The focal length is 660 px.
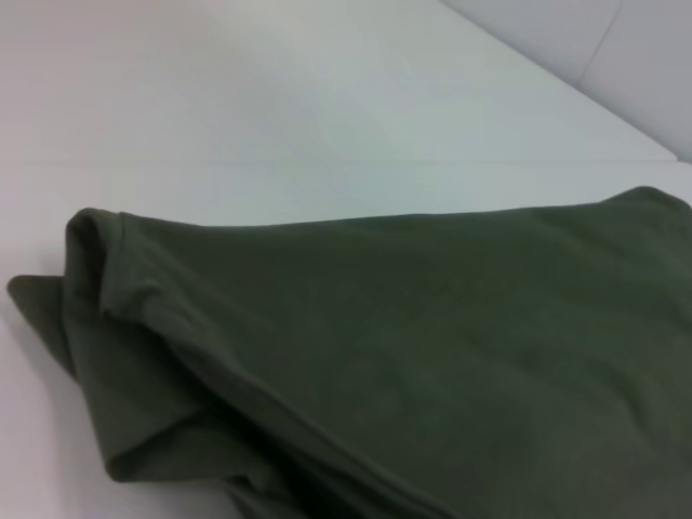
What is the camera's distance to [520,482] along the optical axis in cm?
28.5

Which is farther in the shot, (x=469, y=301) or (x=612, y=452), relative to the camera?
(x=469, y=301)

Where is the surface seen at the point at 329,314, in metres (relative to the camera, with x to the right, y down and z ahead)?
(-0.005, 0.026, 0.332)

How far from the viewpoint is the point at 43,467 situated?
22.6cm

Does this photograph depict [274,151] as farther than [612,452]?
Yes

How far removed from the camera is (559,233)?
503 millimetres

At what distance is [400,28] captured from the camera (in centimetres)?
90.7

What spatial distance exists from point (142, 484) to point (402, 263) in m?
0.212

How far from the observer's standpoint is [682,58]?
85.8 cm

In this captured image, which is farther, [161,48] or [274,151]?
[161,48]

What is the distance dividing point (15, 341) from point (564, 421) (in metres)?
0.254

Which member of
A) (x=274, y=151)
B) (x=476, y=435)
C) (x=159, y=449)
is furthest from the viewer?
(x=274, y=151)

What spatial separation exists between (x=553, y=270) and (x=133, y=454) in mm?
316

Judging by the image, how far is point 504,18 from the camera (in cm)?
106.2

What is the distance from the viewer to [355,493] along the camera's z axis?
0.249 m

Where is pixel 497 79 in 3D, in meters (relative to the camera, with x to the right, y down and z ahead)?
(0.209, -0.243, 0.874)

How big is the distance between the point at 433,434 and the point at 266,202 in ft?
0.629

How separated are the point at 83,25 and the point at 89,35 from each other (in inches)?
0.78

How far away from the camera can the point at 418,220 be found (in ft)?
1.467

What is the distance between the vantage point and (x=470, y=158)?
60.7 cm

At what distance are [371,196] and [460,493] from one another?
0.252 m

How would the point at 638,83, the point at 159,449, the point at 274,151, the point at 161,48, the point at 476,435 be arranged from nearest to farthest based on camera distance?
1. the point at 159,449
2. the point at 476,435
3. the point at 274,151
4. the point at 161,48
5. the point at 638,83

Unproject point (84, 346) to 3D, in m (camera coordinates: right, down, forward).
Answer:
(-0.102, 0.033, 0.266)
